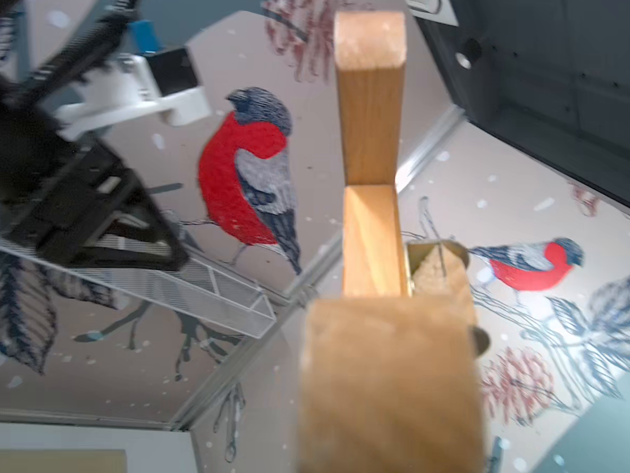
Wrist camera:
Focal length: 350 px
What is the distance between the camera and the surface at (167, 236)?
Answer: 278 mm.
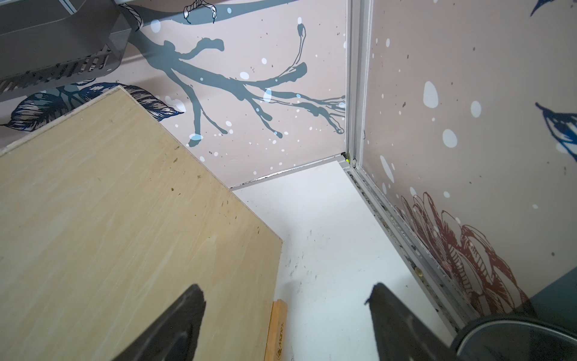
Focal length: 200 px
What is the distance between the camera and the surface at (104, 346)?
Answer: 142 mm.
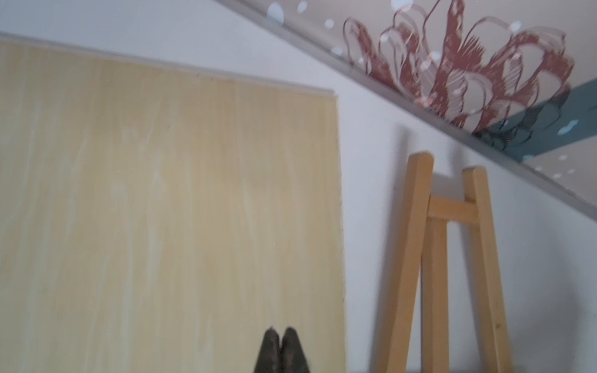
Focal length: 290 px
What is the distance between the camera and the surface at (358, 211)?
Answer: 282 mm.
